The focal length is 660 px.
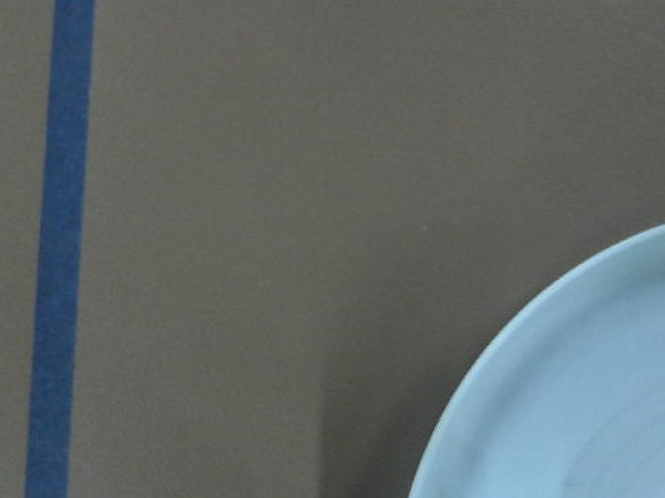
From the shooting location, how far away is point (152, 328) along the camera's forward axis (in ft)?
0.559

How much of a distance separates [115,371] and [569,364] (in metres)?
0.117

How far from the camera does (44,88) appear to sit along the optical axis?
173 millimetres

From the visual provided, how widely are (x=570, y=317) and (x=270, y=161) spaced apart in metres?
0.088

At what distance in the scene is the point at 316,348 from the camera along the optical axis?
17.1 cm

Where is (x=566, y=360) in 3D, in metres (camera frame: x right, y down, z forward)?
(0.061, 0.029, 0.169)

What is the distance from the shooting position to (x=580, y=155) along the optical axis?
0.176 meters

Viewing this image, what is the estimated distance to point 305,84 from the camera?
17.5 centimetres

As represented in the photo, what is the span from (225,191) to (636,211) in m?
0.111

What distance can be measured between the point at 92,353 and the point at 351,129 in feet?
0.287

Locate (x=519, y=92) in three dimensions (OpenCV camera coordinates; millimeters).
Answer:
(51, -43, 176)

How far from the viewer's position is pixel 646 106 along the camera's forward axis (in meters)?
0.177

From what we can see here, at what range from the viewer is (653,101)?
0.177 metres

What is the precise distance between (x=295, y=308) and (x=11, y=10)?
106 millimetres

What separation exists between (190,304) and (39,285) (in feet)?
0.124

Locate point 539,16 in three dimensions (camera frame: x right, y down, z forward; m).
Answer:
(0.057, -0.064, 0.178)

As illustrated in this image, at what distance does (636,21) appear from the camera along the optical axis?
0.178 m

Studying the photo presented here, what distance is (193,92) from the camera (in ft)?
0.572
